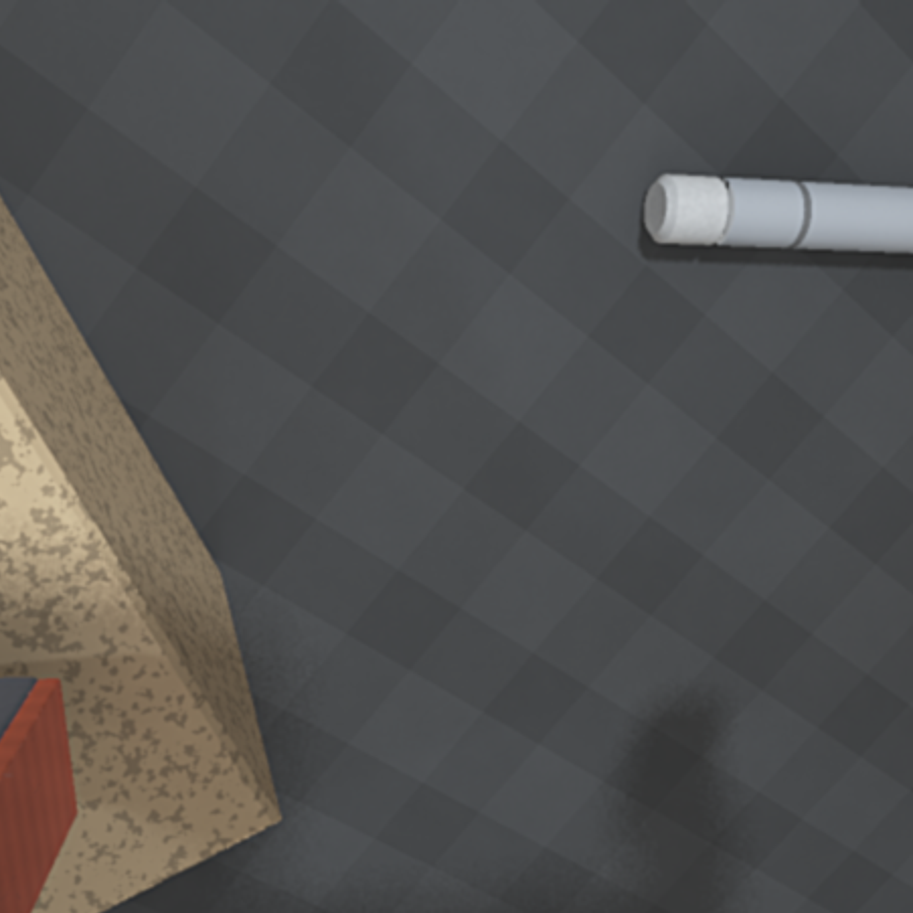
**Which of the two, point <276, 375> or the pen at <907, 219>, is closer to the fingers of the gripper?**
point <276, 375>

